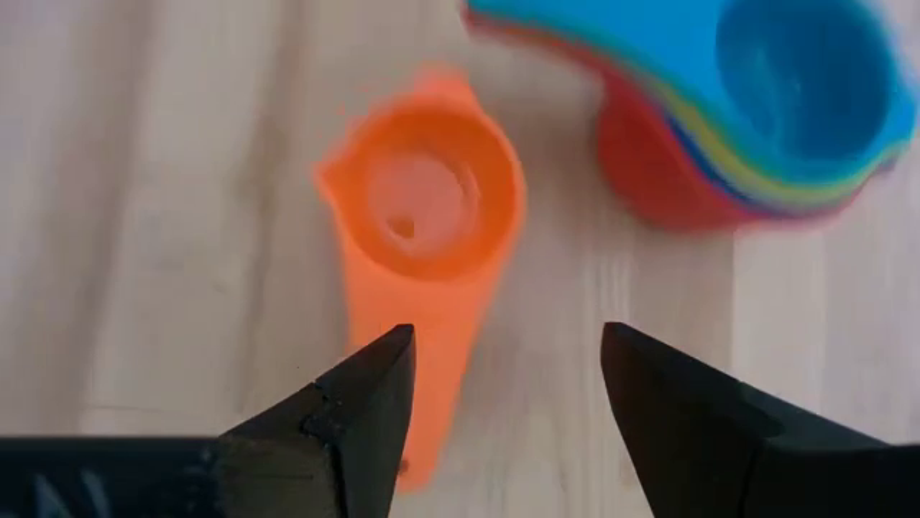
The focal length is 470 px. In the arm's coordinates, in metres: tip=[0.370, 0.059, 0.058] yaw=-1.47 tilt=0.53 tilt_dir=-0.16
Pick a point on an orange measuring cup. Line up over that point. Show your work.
Orange measuring cup: pixel (420, 182)
Going straight down, the gripper lands at: (476, 338)
Gap right in the picture ~ -0.019 m
Gap up in the picture ~ 0.054 m
Picture right, in the arm's axes = (cos(yaw), sin(yaw)) = (cos(-1.47), sin(-1.47)) = (0.101, -0.995)
Picture up, in the arm's axes = (-sin(yaw), cos(yaw)) = (0.995, 0.101)
Move = gap right * picture right + gap up * picture up = -0.019 * (0.101, -0.995) + 0.054 * (0.995, 0.101) = (0.052, 0.024) m
Target = tip + move = (0.370, 0.059) + (0.052, 0.024) = (0.422, 0.083) m
Length of the move = sqrt(0.052**2 + 0.024**2) = 0.057 m
Lined up before moving (within 0.02 m)? 0.057 >= 0.02, so no
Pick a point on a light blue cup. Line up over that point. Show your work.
Light blue cup: pixel (781, 65)
Going straight down, the gripper lands at: (476, 338)
Gap right in the picture ~ 0.101 m
Gap up in the picture ~ 0.090 m
Picture right, in the arm's axes = (cos(yaw), sin(yaw)) = (cos(-1.47), sin(-1.47)) = (0.101, -0.995)
Picture up, in the arm's axes = (-sin(yaw), cos(yaw)) = (0.995, 0.101)
Move = gap right * picture right + gap up * picture up = 0.101 * (0.101, -0.995) + 0.090 * (0.995, 0.101) = (0.100, -0.091) m
Target = tip + move = (0.370, 0.059) + (0.100, -0.091) = (0.470, -0.032) m
Length of the move = sqrt(0.100**2 + (-0.091)**2) = 0.135 m
Lined up before moving (within 0.02 m)? 0.135 >= 0.02, so no
